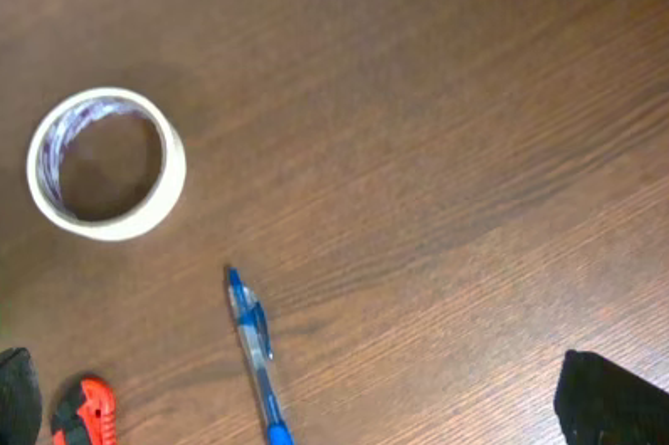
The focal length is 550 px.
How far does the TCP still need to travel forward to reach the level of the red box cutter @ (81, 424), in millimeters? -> 144 millimeters
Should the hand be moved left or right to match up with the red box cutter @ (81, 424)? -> left
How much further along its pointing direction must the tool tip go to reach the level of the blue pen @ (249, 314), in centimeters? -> 18.0 centimeters
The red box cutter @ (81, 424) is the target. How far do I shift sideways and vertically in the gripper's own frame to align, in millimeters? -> left: 123 millimeters, down: 177 millimeters
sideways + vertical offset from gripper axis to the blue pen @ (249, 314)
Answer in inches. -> left: 1.2 inches, down: 5.1 inches
